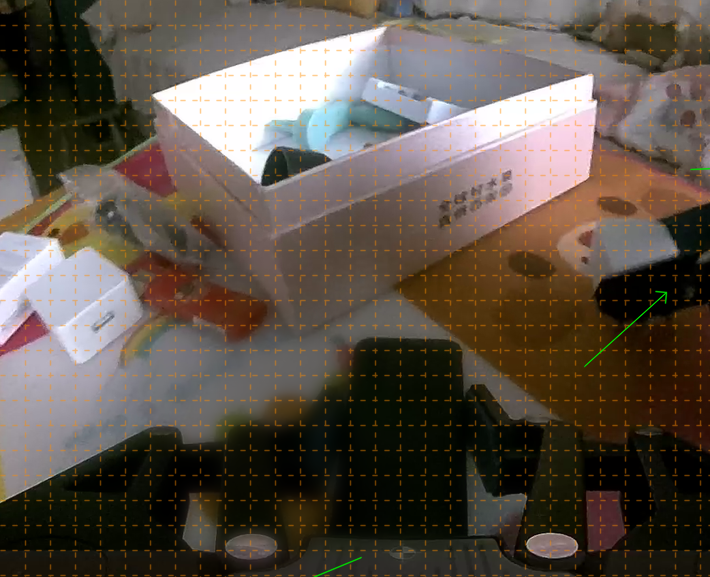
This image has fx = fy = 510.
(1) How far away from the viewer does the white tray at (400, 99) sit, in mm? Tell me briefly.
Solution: Around 334 mm.
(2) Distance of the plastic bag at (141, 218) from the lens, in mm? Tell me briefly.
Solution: Around 248 mm.
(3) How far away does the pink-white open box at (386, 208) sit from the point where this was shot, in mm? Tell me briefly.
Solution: 201 mm, roughly.
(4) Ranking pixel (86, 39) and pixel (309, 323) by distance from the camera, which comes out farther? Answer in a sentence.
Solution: My answer is pixel (86, 39).
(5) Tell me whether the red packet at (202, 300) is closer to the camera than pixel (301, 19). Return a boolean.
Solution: True
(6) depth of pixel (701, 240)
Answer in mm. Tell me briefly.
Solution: 181 mm or so.
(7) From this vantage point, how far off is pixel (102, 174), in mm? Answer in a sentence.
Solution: It's about 276 mm away.
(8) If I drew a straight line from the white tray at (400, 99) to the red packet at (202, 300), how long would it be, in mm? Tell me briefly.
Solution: Roughly 200 mm.
